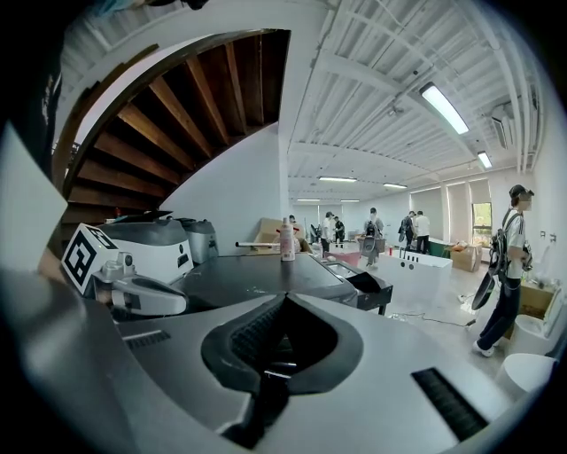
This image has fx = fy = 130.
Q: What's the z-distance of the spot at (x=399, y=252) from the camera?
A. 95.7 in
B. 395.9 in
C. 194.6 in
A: A.
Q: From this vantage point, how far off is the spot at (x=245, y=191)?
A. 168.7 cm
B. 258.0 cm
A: A.
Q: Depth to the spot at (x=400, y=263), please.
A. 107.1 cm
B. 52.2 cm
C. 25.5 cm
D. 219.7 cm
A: D.
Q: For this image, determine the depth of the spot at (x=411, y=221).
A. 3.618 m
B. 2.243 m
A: A.
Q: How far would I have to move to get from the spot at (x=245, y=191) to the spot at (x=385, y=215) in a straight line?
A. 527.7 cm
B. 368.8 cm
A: A.
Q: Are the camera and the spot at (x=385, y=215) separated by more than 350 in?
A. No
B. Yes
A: A.
